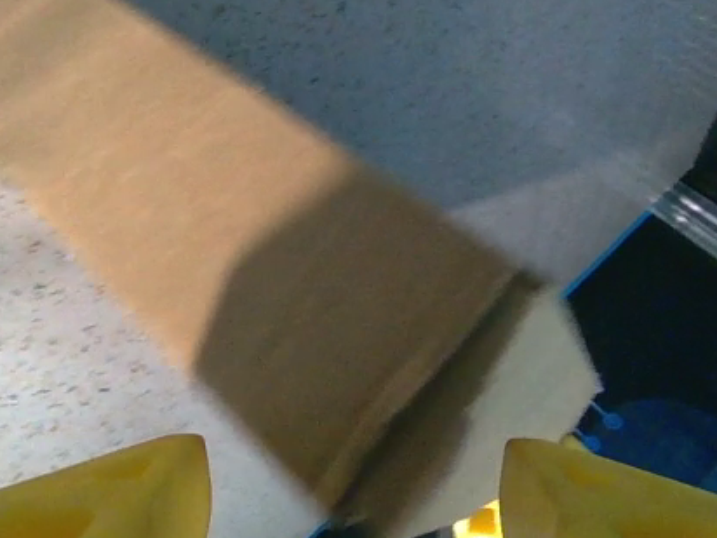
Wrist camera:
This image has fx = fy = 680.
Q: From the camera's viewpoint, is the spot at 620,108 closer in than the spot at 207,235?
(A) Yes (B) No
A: (B) No
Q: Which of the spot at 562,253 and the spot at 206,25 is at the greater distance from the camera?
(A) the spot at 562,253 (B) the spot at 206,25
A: (A) the spot at 562,253
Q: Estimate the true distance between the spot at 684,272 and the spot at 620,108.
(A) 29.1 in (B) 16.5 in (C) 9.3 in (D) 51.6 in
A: (B) 16.5 in
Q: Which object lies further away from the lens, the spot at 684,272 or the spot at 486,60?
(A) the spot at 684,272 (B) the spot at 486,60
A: (A) the spot at 684,272
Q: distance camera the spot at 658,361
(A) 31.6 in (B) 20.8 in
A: (A) 31.6 in
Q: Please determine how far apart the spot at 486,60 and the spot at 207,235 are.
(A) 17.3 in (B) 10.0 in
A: (B) 10.0 in
